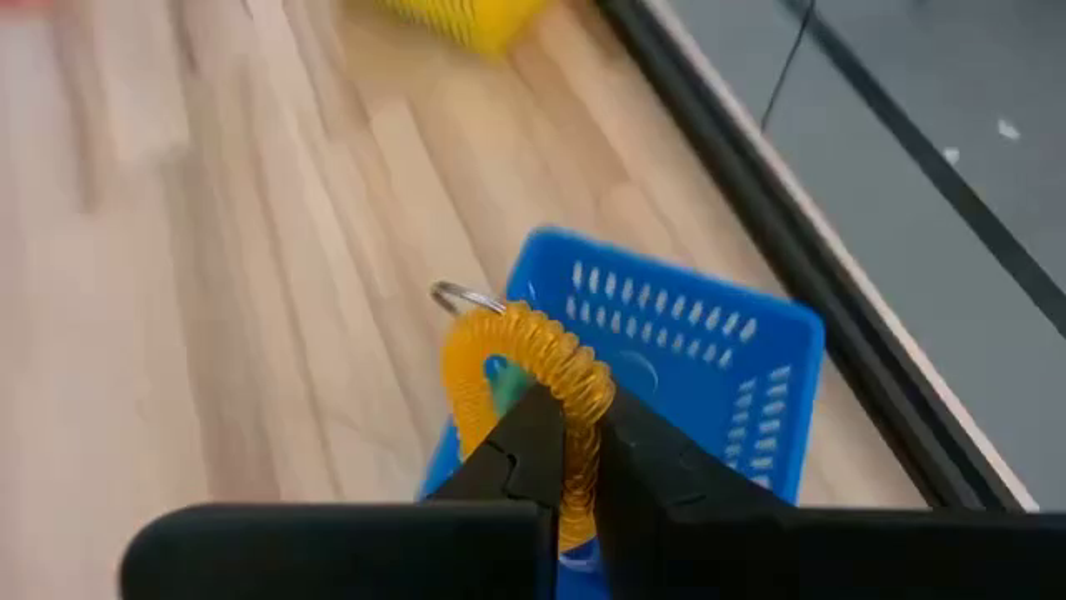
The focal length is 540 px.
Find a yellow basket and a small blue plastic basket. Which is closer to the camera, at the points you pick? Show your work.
Yellow basket: pixel (483, 30), depth ~ 29.9 cm
Small blue plastic basket: pixel (708, 347), depth ~ 22.9 cm
Compare the depths: 22.9 < 29.9
Closer to the camera: small blue plastic basket
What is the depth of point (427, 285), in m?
0.264
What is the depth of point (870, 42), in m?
1.420
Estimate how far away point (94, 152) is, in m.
0.299
